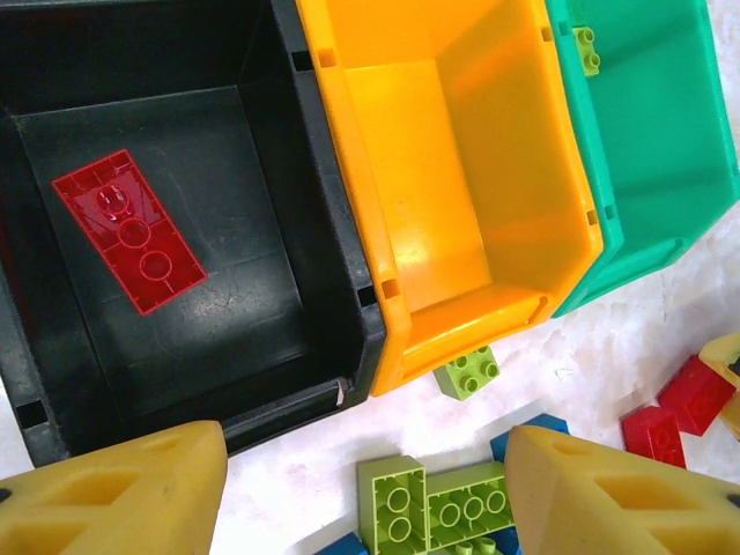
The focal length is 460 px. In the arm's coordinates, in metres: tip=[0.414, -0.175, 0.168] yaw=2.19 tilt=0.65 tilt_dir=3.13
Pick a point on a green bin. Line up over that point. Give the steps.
Green bin: pixel (659, 150)
Going straight down, the gripper lands at: (244, 364)
Gap right in the picture ≈ 0.250 m
Gap up in the picture ≈ 0.132 m
Picture right, in the arm's axes = (cos(yaw), sin(yaw)) = (cos(2.19), sin(2.19)) = (-0.580, 0.814)
Picture up, in the arm's axes = (-sin(yaw), cos(yaw)) = (-0.814, -0.580)
Move = gap right × picture right + gap up × picture up = 0.250 × (-0.580, 0.814) + 0.132 × (-0.814, -0.580) = (-0.252, 0.127) m
Goal = tip + move = (0.414, -0.175) + (-0.252, 0.127) = (0.162, -0.048) m
Distance to move = √((-0.252)² + 0.127²) = 0.282 m
Already lined up (within 0.02 m)? 0.282 ≥ 0.02, so no
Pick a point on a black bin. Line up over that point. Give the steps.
Black bin: pixel (312, 174)
Going straight down, the gripper lands at: (244, 364)
Gap right in the picture ≈ 0.011 m
Gap up in the picture ≈ 0.079 m
Picture right, in the arm's axes = (cos(yaw), sin(yaw)) = (cos(2.19), sin(2.19)) = (-0.580, 0.814)
Picture up, in the arm's axes = (-sin(yaw), cos(yaw)) = (-0.814, -0.580)
Move = gap right × picture right + gap up × picture up = 0.011 × (-0.580, 0.814) + 0.079 × (-0.814, -0.580) = (-0.071, -0.037) m
Goal = tip + move = (0.414, -0.175) + (-0.071, -0.037) = (0.343, -0.212) m
Distance to move = √((-0.071)² + (-0.037)²) = 0.080 m
Already lined up (within 0.02 m)? 0.080 ≥ 0.02, so no
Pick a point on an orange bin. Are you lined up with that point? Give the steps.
Orange bin: pixel (416, 174)
Going straight down, the gripper lands at: (244, 364)
Gap right in the picture ≈ 0.095 m
Gap up in the picture ≈ 0.108 m
Picture right, in the arm's axes = (cos(yaw), sin(yaw)) = (cos(2.19), sin(2.19)) = (-0.580, 0.814)
Picture up, in the arm's axes = (-sin(yaw), cos(yaw)) = (-0.814, -0.580)
Move = gap right × picture right + gap up × picture up = 0.095 × (-0.580, 0.814) + 0.108 × (-0.814, -0.580) = (-0.143, 0.015) m
Goal = tip + move = (0.414, -0.175) + (-0.143, 0.015) = (0.271, -0.160) m
Distance to move = √((-0.143)² + 0.015²) = 0.144 m
Lined up (within 0.02 m)? 0.144 ≥ 0.02, so no
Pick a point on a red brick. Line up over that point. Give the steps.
Red brick: pixel (130, 231)
Going straight down, the gripper lands at: (244, 364)
Gap right in the picture ≈ -0.052 m
Gap up in the picture ≈ 0.059 m
Picture right, in the arm's axes = (cos(yaw), sin(yaw)) = (cos(2.19), sin(2.19)) = (-0.580, 0.814)
Picture up, in the arm's axes = (-sin(yaw), cos(yaw)) = (-0.814, -0.580)
Move = gap right × picture right + gap up × picture up = -0.052 × (-0.580, 0.814) + 0.059 × (-0.814, -0.580) = (-0.018, -0.077) m
Goal = tip + move = (0.414, -0.175) + (-0.018, -0.077) = (0.396, -0.252) m
Distance to move = √((-0.018)² + (-0.077)²) = 0.079 m
Already lined up (within 0.02 m)? 0.079 ≥ 0.02, so no
